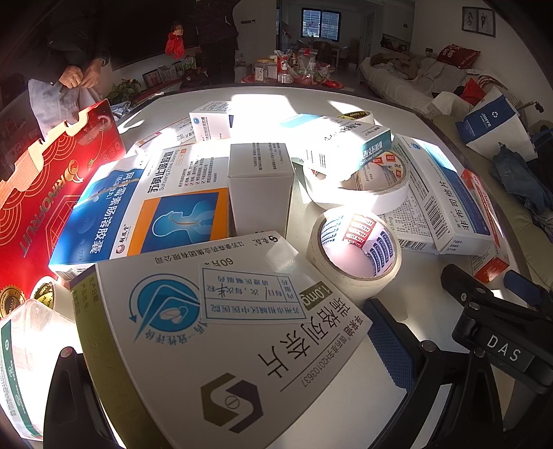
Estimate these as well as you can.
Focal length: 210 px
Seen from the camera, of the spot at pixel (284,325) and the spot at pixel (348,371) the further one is the spot at pixel (348,371).
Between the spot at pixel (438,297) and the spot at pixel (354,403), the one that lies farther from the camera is the spot at pixel (438,297).
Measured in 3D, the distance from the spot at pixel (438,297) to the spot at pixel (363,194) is 0.091 m.
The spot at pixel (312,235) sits 0.092 m from the camera.
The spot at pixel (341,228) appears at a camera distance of 0.107 m.
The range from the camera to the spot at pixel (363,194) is 0.106 m.
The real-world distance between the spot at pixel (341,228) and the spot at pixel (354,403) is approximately 0.096 m.
